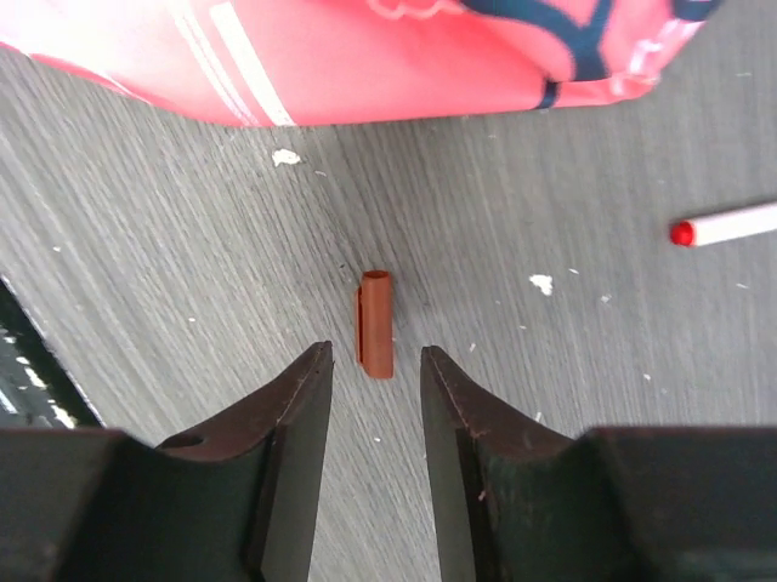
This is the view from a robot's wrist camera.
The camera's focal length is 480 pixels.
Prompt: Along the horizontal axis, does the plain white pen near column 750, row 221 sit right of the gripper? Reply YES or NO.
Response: YES

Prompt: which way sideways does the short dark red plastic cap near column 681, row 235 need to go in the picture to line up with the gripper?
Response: left

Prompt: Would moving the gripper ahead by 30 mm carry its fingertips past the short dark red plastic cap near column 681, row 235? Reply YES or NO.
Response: NO

